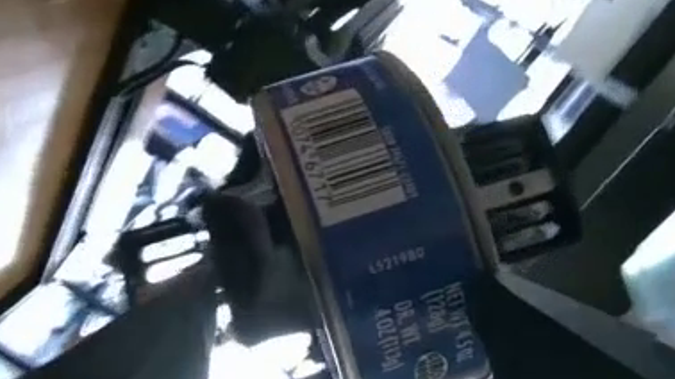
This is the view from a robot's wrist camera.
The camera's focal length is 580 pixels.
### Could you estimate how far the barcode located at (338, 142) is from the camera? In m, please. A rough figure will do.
0.11 m

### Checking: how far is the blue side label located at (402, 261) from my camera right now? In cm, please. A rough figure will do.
11 cm

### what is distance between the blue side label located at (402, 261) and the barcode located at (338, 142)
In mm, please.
25 mm

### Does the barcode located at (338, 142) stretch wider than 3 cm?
no

